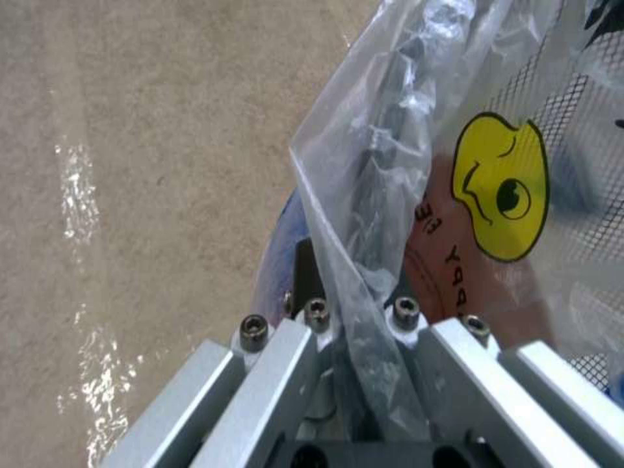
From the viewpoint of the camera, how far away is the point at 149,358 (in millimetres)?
394

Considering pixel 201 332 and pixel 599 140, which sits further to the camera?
pixel 201 332

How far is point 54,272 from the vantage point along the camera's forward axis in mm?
401

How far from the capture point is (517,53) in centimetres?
14.6

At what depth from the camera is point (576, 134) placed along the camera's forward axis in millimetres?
153

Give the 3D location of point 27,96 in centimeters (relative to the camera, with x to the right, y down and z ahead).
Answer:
(-42.7, -15.5, 47.2)

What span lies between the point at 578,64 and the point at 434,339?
128mm

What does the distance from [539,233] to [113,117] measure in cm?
55.8

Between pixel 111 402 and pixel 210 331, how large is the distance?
0.408 ft

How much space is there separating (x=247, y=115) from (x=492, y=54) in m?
0.464

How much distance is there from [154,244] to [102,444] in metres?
0.189

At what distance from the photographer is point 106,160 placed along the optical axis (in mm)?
467

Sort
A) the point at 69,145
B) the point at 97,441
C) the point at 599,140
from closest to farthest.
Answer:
1. the point at 599,140
2. the point at 97,441
3. the point at 69,145

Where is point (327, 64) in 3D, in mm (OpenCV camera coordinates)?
(31, -261, 650)

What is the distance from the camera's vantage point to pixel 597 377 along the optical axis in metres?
0.180

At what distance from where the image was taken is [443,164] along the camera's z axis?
18.2cm

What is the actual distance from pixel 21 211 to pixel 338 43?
58.9 centimetres

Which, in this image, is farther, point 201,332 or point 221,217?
point 221,217

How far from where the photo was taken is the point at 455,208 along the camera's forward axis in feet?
0.633

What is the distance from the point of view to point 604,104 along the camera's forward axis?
5.56 inches

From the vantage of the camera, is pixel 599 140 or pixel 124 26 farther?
pixel 124 26

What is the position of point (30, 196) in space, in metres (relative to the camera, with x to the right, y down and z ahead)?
(-0.380, -0.038, 0.425)

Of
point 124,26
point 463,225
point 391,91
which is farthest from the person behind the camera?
point 124,26
